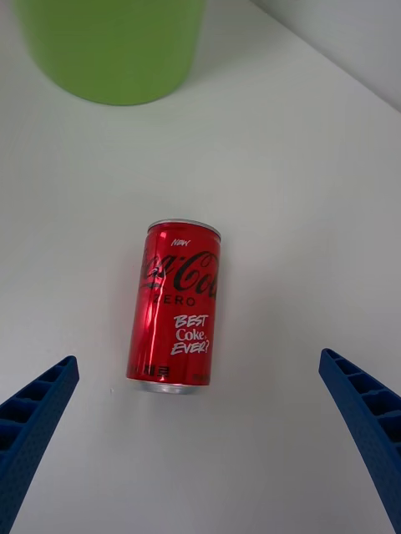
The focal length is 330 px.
### How long is it, the can at (175, 305) (mm)? Digits only.
102

### Looking at the can at (175, 305), how wide is it (mm)? Digits only.
49

### Can you tell how far the can at (175, 305) is from the camera (mm)? Digits only.
192

